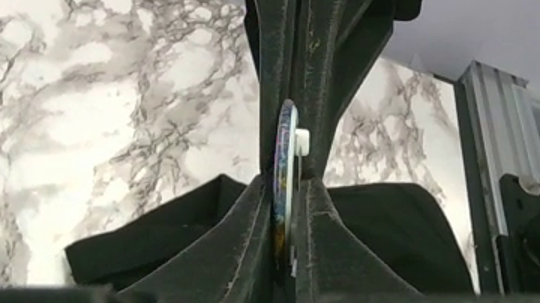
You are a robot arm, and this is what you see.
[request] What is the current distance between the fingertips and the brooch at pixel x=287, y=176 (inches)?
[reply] I estimate 0.6 inches.
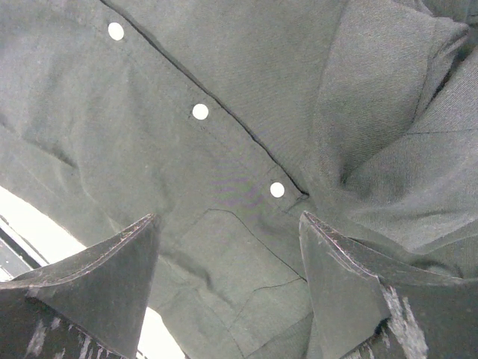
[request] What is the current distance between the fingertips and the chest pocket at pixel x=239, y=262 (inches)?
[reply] I estimate 5.5 inches.
